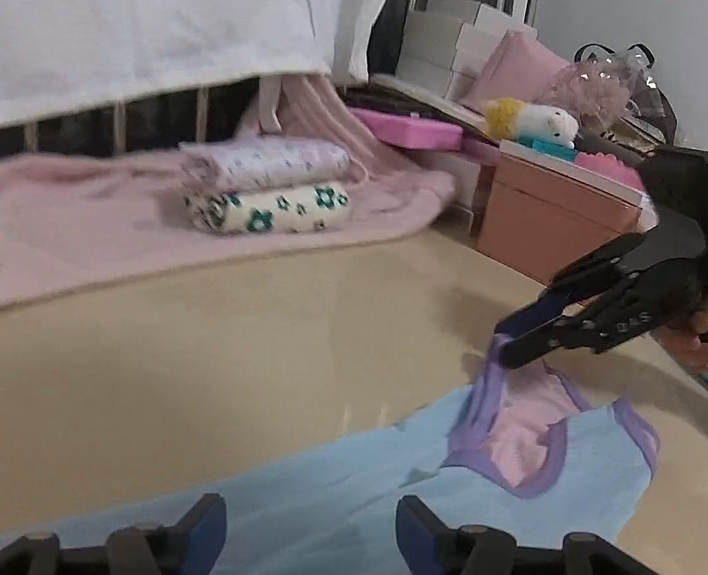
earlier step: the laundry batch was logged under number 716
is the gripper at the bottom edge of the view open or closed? it's open, with its two jaws held well apart.
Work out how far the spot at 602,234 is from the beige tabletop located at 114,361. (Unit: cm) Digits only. 49.8
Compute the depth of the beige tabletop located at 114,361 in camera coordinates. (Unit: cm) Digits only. 29.6
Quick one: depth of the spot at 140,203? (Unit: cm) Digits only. 56.0
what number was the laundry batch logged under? number 716
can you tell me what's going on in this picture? a black gripper on the right is holding the purple-trimmed edge of a light blue garment on a beige surface, with rolled fabrics, a pink blanket and boxes behind it.
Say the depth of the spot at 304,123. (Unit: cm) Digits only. 71.9
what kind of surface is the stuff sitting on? a flat beige surface
